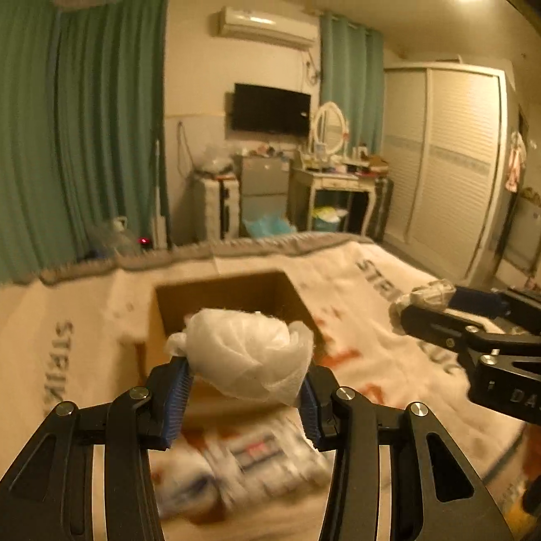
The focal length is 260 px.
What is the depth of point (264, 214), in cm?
196.0
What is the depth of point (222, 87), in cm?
166.8
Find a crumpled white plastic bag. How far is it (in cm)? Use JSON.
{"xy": [247, 358], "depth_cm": 9.5}
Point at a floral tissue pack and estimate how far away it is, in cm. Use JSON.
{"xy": [255, 458], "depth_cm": 22.1}
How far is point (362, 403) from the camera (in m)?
0.071
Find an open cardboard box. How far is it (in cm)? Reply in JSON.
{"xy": [226, 291], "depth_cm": 42.8}
